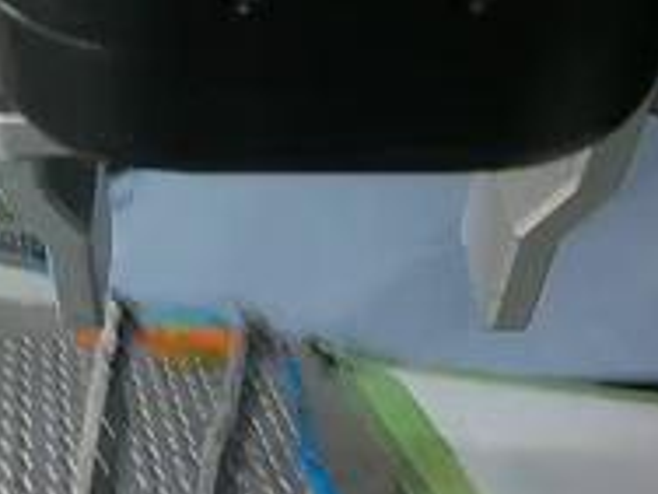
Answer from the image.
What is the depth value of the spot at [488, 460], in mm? 588 millimeters.
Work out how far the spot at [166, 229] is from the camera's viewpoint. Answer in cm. Roughly 83.0 centimeters.
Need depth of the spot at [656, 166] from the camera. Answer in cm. The spot at [656, 166] sits about 109.9 centimeters away.
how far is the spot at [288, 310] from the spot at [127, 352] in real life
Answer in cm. They're about 57.2 centimeters apart.
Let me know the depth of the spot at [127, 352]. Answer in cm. I'd say 19.2 centimeters.
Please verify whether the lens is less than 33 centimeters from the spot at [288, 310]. Nope
